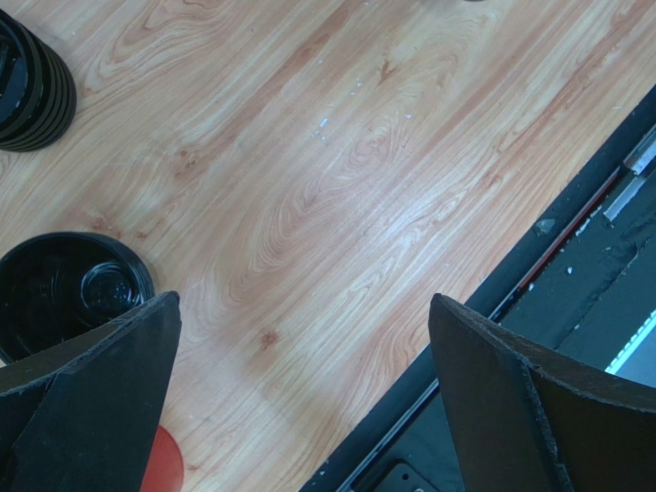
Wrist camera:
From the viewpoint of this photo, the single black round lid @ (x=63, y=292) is 32.3 cm away.
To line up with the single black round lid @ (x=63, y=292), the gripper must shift left.
